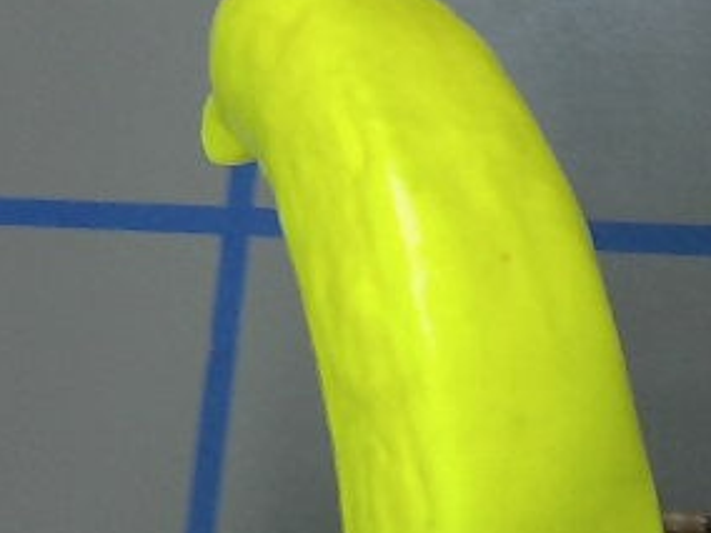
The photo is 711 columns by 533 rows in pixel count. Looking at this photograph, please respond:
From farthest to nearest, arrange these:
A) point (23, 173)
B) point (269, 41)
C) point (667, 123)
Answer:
point (23, 173) > point (667, 123) > point (269, 41)

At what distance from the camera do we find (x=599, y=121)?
1.237ft

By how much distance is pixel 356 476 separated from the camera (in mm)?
139

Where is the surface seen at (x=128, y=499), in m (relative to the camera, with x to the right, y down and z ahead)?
(-0.074, 0.076, 0.385)

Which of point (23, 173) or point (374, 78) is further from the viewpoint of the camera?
point (23, 173)

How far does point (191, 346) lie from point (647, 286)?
0.498 feet

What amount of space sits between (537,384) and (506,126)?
1.38 inches

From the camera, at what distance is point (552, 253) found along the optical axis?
5.42 inches

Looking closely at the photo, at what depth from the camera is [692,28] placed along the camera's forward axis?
37.7 cm

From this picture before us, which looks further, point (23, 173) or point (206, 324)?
point (23, 173)

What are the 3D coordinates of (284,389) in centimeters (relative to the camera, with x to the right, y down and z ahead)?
(-2.3, 4.0, 38.1)

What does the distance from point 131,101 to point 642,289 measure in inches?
7.56

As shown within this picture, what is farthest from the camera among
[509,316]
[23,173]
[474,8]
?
[23,173]

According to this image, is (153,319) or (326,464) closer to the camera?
(326,464)

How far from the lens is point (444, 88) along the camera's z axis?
0.486ft

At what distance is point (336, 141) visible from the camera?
0.15 m

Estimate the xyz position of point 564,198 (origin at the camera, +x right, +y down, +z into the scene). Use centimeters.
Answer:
(2.7, -0.9, 14.5)

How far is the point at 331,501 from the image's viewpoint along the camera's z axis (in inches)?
14.51

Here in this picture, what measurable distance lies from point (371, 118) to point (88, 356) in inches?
10.84

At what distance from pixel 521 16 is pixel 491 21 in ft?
0.03

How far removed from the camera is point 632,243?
14.37 inches

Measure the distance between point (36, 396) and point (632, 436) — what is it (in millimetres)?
300

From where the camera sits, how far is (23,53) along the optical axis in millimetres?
434
